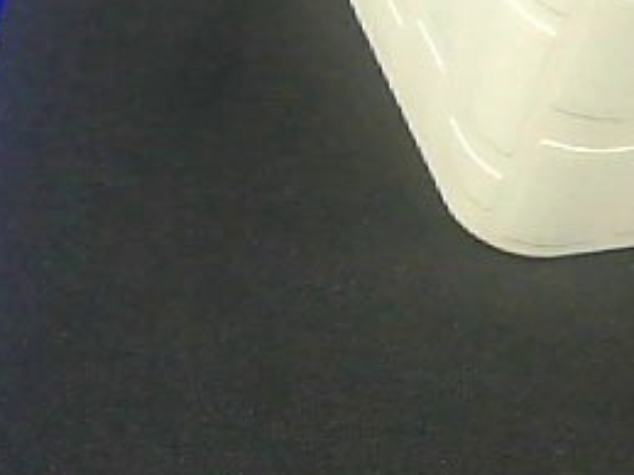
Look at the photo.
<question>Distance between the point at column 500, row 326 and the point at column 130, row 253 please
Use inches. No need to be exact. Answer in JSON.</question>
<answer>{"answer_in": 5}</answer>
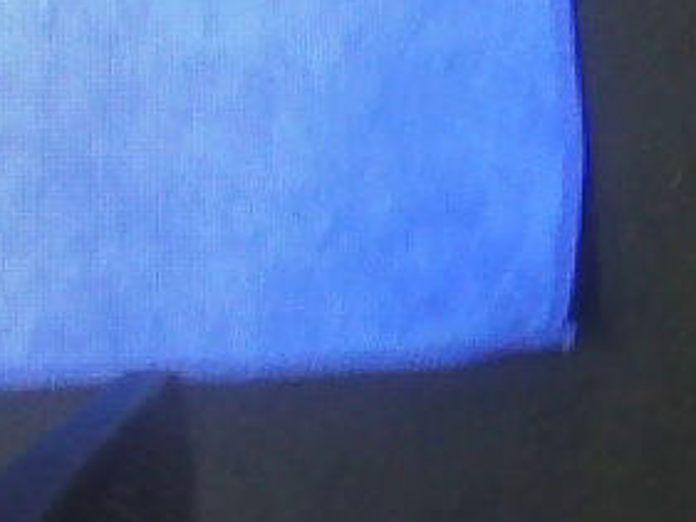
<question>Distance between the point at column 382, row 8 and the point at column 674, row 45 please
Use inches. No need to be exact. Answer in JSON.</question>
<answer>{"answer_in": 3}</answer>
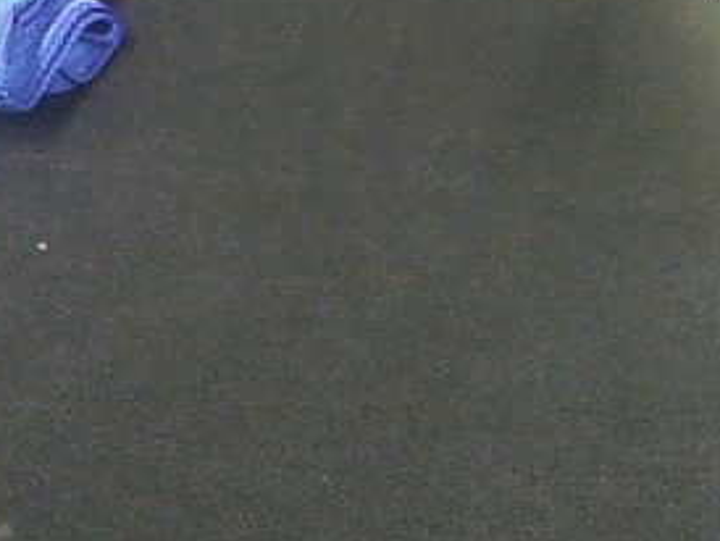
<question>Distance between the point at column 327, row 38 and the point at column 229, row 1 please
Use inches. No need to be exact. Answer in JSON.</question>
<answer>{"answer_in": 2}</answer>
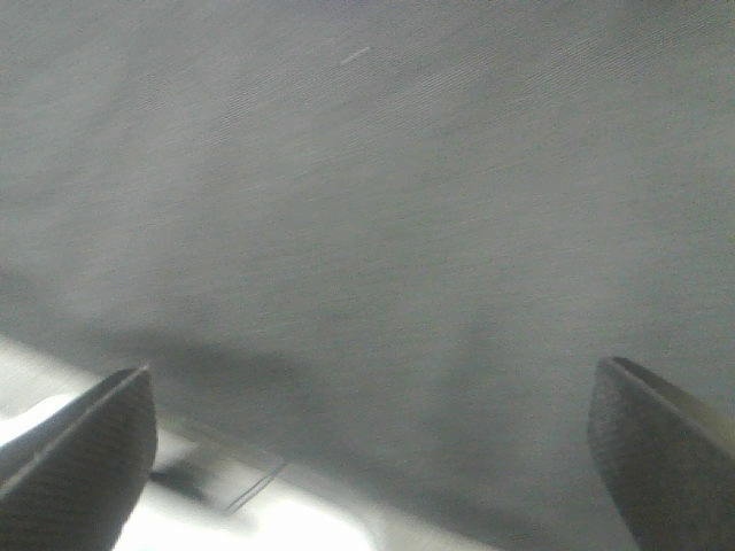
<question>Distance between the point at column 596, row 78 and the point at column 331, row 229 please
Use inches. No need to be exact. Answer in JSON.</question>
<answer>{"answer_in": 7}</answer>
